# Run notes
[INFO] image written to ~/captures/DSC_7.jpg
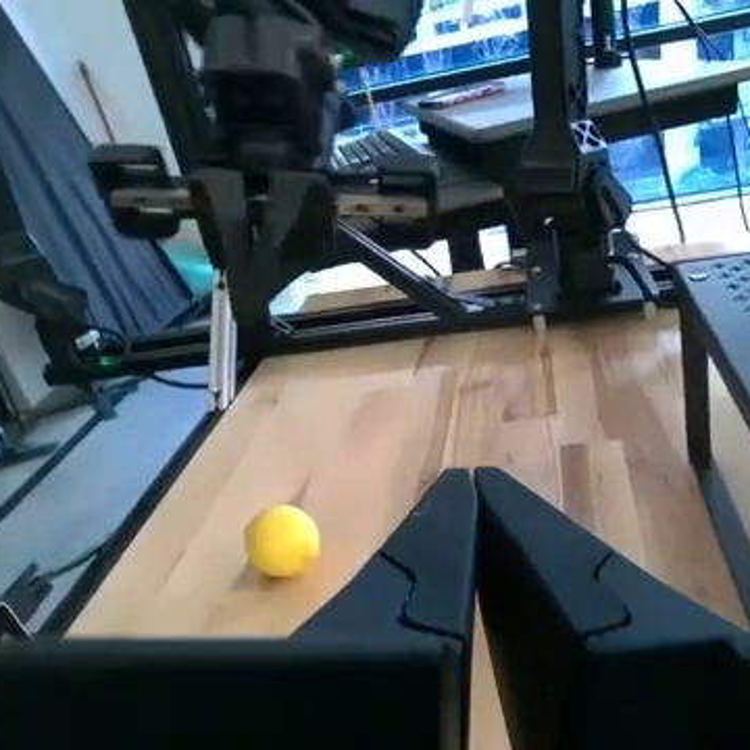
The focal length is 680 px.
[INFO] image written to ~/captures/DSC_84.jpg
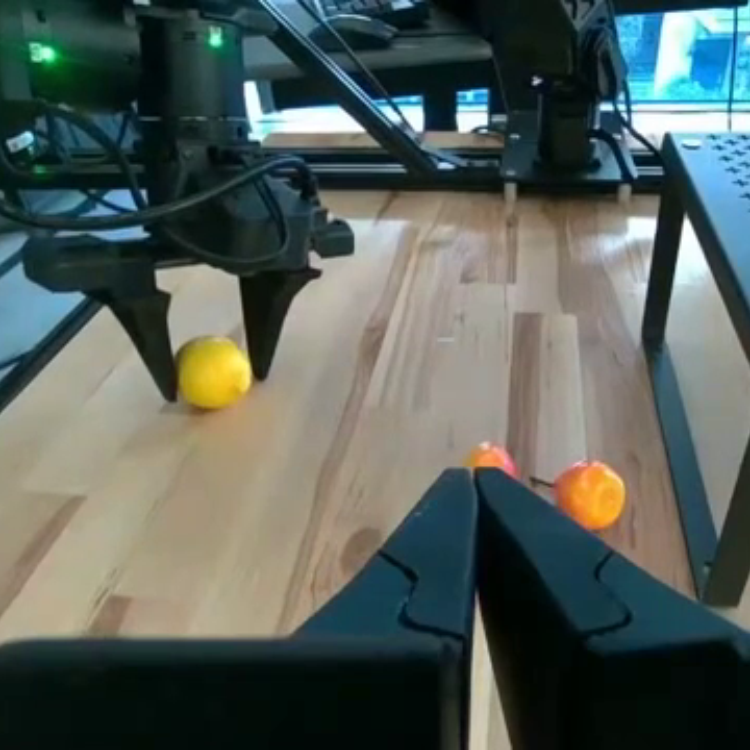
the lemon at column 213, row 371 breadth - 0.042 metres.
